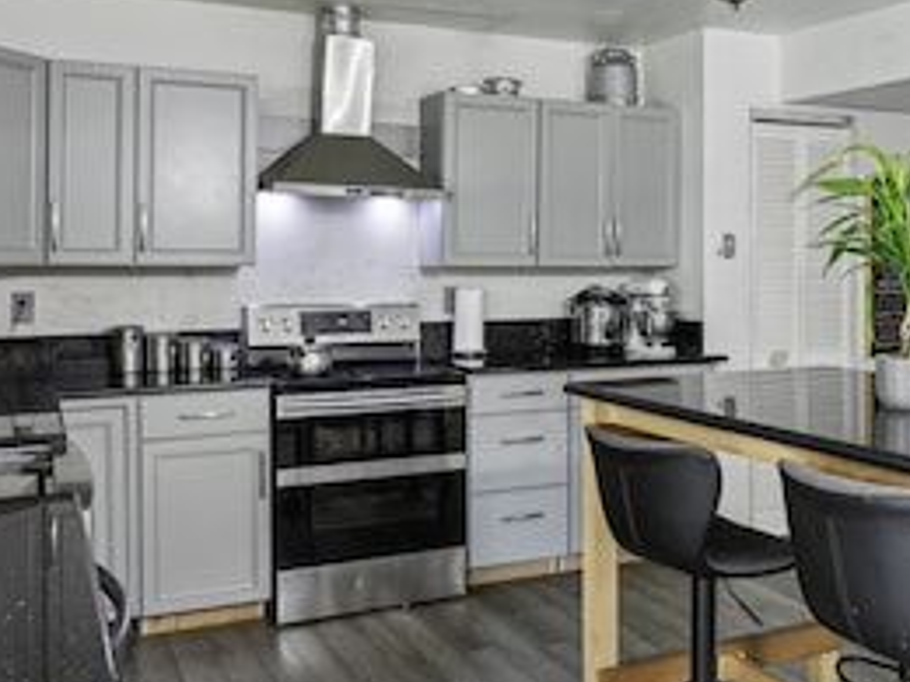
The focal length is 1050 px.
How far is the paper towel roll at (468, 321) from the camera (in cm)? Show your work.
Edges: (468, 287), (468, 363)
Physical span ~ 35.0 cm
Apparent span = 363 - 287 = 76 px
Depth = focal length * physical span / apparent span = 1050 * 35.0 / 76 = 483.6 cm
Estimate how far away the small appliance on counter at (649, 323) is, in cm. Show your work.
Edges: (646, 278), (650, 360)
Physical span ~ 39.1 cm
Apparent span = sqrt((650 - 646)**2 + (360 - 278)**2) = 82 px
Depth = focal length * physical span / apparent span = 1050 * 39.1 / 82 = 500.7 cm
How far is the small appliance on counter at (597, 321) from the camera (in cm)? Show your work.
Edges: (596, 283), (596, 358)
Physical span ~ 36.2 cm
Apparent span = 358 - 283 = 75 px
Depth = focal length * physical span / apparent span = 1050 * 36.2 / 75 = 506.8 cm
